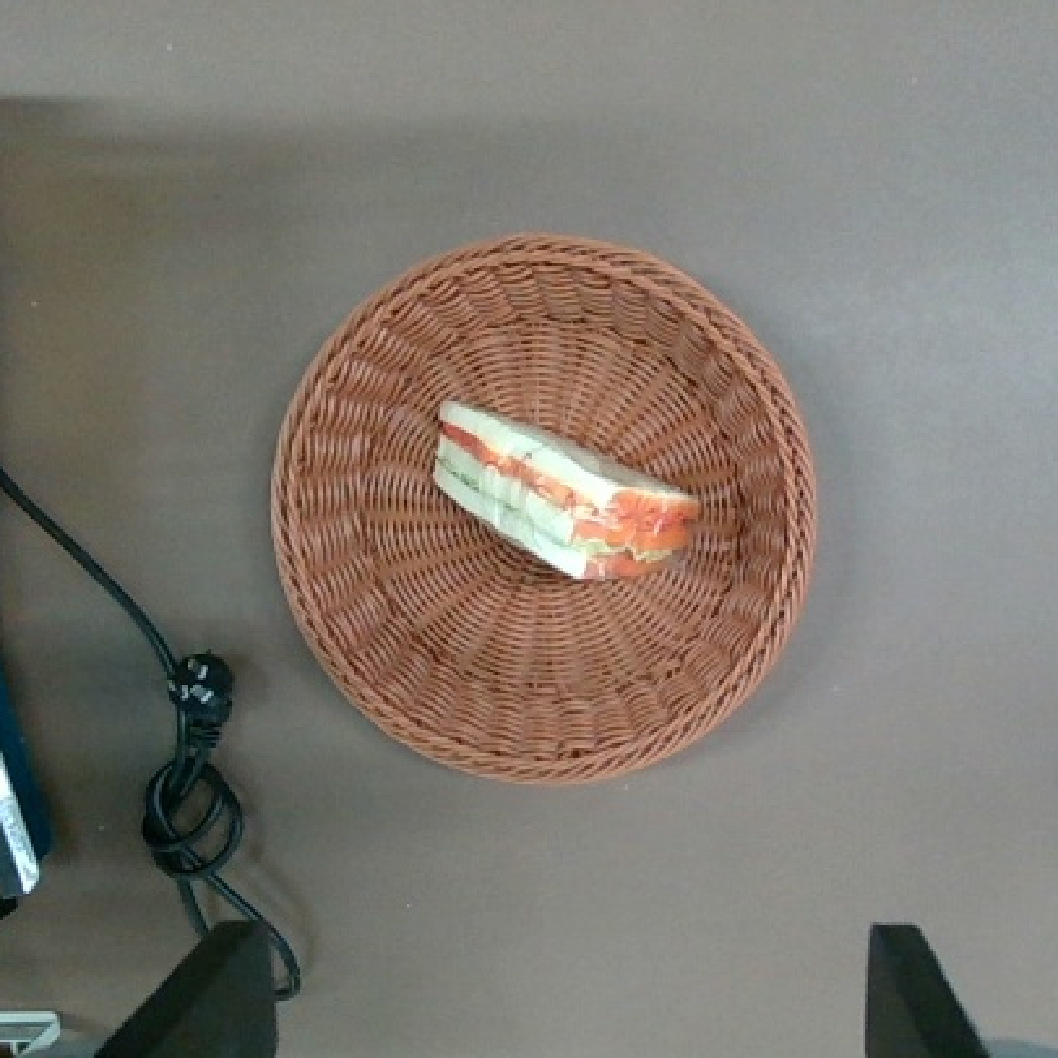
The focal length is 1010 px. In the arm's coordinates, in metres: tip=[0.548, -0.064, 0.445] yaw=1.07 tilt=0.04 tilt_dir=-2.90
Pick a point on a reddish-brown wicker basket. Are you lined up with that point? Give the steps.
Reddish-brown wicker basket: at (522, 673)
Where the gripper would land: (650, 607)
Gap right in the picture ~ -0.077 m
Gap up in the picture ~ -0.039 m
Picture right, in the arm's axes = (cos(yaw), sin(yaw)) = (cos(1.07), sin(1.07)) = (0.480, 0.877)
Picture up, in the arm's axes = (-sin(yaw), cos(yaw)) = (-0.877, 0.480)
Move = gap right * picture right + gap up * picture up = -0.077 * (0.480, 0.877) + (-0.039) * (-0.877, 0.480) = (-0.003, -0.086) m
Target = tip + move = (0.548, -0.064) + (-0.003, -0.086) = (0.545, -0.150) m
Distance to move = sqrt((-0.003)**2 + (-0.086)**2) = 0.086 m
Lined up (within 0.02 m)? 0.086 >= 0.02, so no
